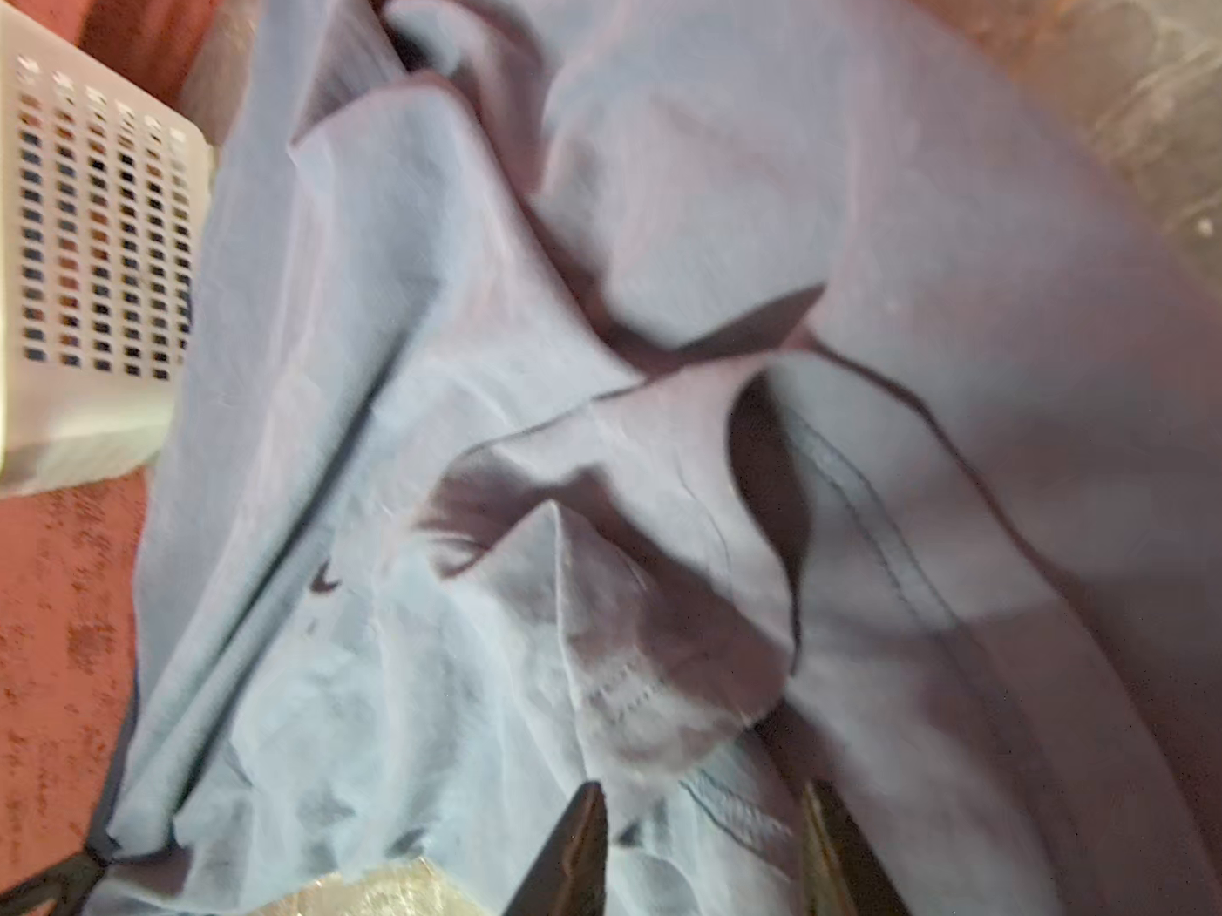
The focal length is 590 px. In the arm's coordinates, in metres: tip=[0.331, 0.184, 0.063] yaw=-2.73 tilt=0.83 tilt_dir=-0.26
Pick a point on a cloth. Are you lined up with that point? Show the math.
Cloth: at (876, 372)
Spot straight below the gripper: (785, 751)
Offset right in the image ≈ 0.020 m
Offset up in the image ≈ 0.069 m
Image right, in the arm's axes = (cos(yaw), sin(yaw)) = (cos(-2.73), sin(-2.73)) = (-0.916, -0.400)
Image up, in the arm's axes = (-sin(yaw), cos(yaw)) = (0.400, -0.916)
Move = offset right × image right + offset up × image up = 0.020 × (-0.916, -0.400) + 0.069 × (0.400, -0.916) = (0.009, -0.071) m
Target = tip + move = (0.331, 0.184) + (0.009, -0.071) = (0.340, 0.113) m
Length of the move = √(0.009² + (-0.071)²) = 0.072 m
Lined up (within 0.02 m)? 0.072 ≥ 0.02, so no
